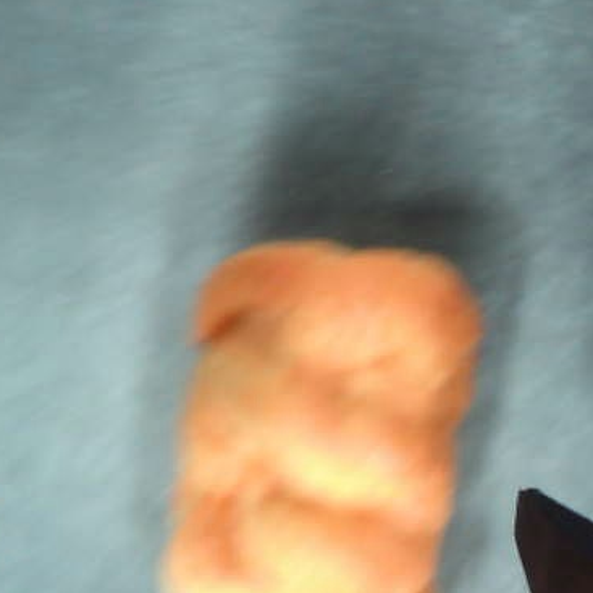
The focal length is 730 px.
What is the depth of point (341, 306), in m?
0.123
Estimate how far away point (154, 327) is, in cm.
18.0
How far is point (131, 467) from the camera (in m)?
0.187
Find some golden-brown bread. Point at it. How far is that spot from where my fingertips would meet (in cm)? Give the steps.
Where the fingertips would meet: at (256, 515), depth ≈ 12.3 cm
Golden-brown bread: at (319, 472), depth ≈ 12.3 cm
Ahead = object depth − fingertip depth = 12.3 − 12.3 = 0.0 cm
Right of the fingertips ≈ 1.1 cm
Down from the fingertips ≈ -0.7 cm
Distance = √(ahead² + right² + down²) = √(0.0² + 1.1² + (-0.7)²) = 1.3 cm
